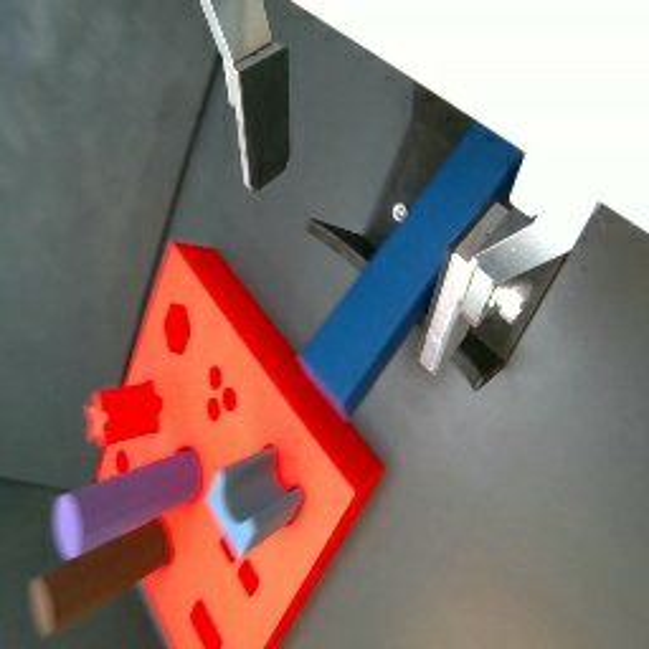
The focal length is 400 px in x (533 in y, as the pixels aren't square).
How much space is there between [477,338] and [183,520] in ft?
0.90

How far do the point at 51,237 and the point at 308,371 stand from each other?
0.35m

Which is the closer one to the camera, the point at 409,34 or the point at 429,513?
the point at 409,34

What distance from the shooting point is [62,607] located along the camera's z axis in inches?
11.26

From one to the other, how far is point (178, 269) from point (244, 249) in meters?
0.06

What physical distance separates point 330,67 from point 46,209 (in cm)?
30.3

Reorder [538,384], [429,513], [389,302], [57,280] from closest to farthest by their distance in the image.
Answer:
[389,302] < [538,384] < [429,513] < [57,280]

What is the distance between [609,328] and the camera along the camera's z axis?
0.22m

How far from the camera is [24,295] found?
424 mm

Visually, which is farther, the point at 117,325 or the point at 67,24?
the point at 117,325

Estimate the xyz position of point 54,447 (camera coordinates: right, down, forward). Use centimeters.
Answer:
(-33.0, 11.4, 49.5)

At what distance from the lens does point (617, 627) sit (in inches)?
8.76

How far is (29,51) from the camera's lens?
0.35 m

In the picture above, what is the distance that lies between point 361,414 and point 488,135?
16.9 centimetres

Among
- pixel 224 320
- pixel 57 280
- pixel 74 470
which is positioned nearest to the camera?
pixel 224 320

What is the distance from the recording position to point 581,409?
0.753 feet

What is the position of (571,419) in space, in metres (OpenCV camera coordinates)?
(0.151, 0.041, 0.232)

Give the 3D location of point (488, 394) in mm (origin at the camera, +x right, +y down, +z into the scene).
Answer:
(112, 33, 258)

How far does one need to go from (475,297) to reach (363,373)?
3.65 inches

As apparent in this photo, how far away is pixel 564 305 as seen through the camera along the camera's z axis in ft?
0.77

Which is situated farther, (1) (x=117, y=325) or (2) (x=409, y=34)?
(1) (x=117, y=325)

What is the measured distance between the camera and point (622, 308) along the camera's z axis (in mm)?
218

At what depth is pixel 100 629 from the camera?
441 millimetres
